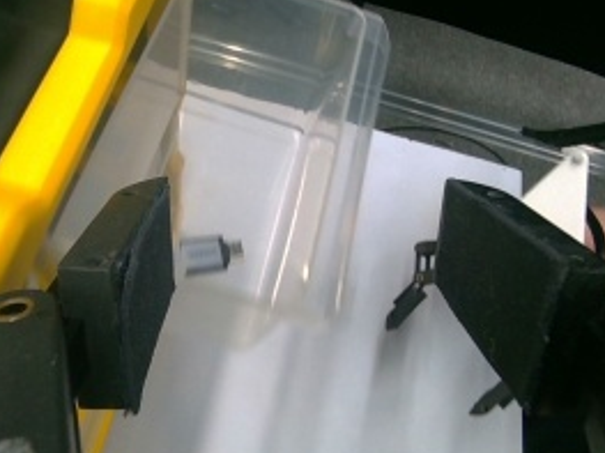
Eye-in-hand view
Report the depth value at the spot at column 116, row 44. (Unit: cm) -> Approx. 13.8 centimeters
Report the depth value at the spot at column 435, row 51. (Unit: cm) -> Approx. 149.1 centimeters
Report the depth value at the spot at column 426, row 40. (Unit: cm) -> Approx. 150.2 centimeters
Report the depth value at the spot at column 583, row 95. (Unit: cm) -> Approx. 155.2 centimeters
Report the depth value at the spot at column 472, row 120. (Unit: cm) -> Approx. 141.9 centimeters
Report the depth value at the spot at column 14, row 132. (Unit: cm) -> Approx. 11.9 centimeters
